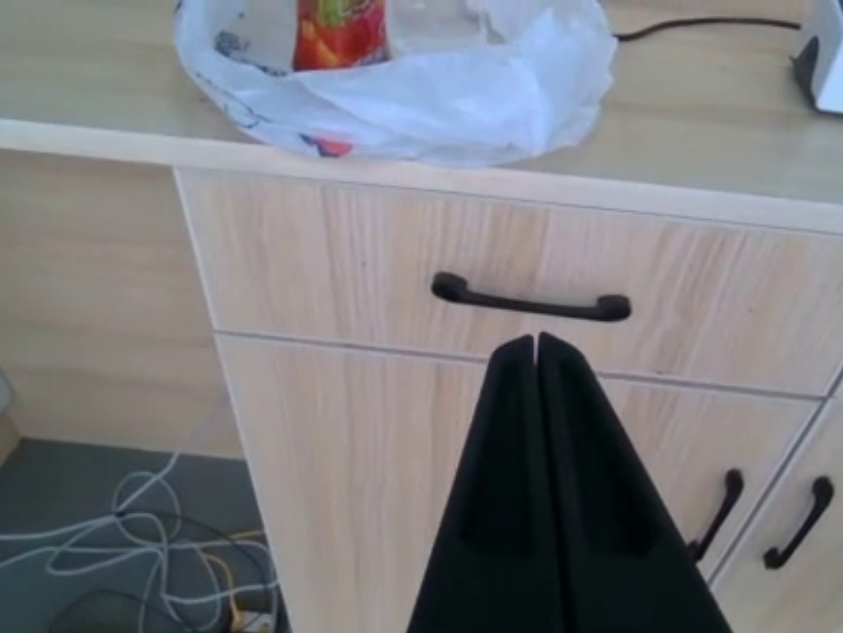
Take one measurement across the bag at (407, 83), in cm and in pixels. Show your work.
Physical size ~ 21.4 cm
Edges: (198, 83), (611, 83)
Apparent size = 611 - 198 = 413 px
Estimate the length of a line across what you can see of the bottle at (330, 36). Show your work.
Physical size ~ 5.0 cm
Edges: (297, 36), (386, 36)
Apparent size = 386 - 297 = 89 px
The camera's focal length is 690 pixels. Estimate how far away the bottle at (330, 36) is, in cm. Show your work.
Depth = focal length * physical size / apparent size = 690 * 5.0 / 89 = 38.8 cm
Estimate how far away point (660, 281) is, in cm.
42.4
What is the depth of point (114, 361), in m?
1.187
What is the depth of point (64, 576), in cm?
116.7
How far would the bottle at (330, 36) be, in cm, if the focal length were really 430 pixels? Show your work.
Depth = focal length * physical size / apparent size = 430 * 5.0 / 89 = 24.2 cm
